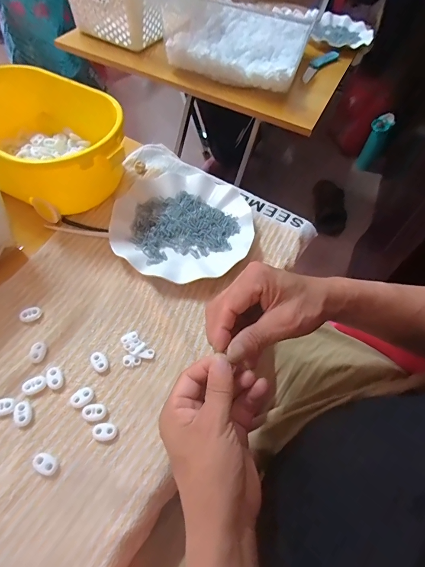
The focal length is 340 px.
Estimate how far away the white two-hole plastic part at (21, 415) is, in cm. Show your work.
Opposite edges: (23, 400), (23, 427)
Real size ≈ 2.6 cm
Size in pixels = 427 − 400 = 27 px
Depth = focal length × real size ÷ size in pixels = 340 × 2.6 ÷ 27 = 32.7 cm
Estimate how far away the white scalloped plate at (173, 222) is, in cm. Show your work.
Opposite edges: (109, 228), (254, 228)
Real size ≈ 19.6 cm
Size in pixels = 254 − 109 = 145 px
Depth = focal length × real size ÷ size in pixels = 340 × 19.6 ÷ 145 = 46.0 cm
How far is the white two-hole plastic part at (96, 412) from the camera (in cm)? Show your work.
Opposite edges: (81, 413), (107, 413)
Real size ≈ 2.5 cm
Size in pixels = 107 − 81 = 26 px
Depth = focal length × real size ÷ size in pixels = 340 × 2.5 ÷ 26 = 32.7 cm
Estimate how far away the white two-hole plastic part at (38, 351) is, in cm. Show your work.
Opposite edges: (38, 342), (38, 363)
Real size ≈ 2.3 cm
Size in pixels = 363 − 342 = 21 px
Depth = focal length × real size ÷ size in pixels = 340 × 2.3 ÷ 21 = 37.2 cm
